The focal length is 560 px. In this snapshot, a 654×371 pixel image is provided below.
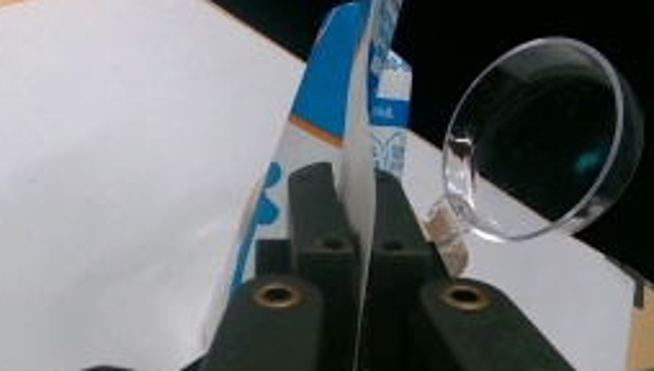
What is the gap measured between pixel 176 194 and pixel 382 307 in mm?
271

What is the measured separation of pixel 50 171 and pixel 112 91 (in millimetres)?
92

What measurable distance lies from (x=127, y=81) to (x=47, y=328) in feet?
0.686

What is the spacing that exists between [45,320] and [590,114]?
250 mm

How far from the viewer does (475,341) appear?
0.221 ft

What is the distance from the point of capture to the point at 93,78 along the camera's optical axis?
0.388 metres

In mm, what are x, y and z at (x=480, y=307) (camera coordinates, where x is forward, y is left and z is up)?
(75, -20, -16)

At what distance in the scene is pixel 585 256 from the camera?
17.74 inches

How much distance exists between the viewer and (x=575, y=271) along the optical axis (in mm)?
431

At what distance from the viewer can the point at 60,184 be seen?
310 millimetres

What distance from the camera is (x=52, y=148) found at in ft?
1.077

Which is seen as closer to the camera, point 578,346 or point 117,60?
point 578,346

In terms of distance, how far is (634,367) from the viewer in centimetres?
38.4

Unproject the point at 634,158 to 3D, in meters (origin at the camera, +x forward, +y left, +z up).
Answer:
(0.197, -0.105, 0.009)

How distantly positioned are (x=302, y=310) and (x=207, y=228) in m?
0.262

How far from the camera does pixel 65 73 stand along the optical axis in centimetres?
38.2

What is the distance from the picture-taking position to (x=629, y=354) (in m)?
0.391

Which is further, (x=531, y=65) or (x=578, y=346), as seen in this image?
(x=578, y=346)

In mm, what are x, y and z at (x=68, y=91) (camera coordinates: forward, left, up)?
(370, 173, 63)

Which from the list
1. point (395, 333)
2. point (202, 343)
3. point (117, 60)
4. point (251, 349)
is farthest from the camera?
point (117, 60)

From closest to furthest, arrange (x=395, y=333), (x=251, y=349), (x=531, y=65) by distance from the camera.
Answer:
(x=251, y=349)
(x=395, y=333)
(x=531, y=65)

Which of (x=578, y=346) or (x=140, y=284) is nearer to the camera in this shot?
(x=140, y=284)
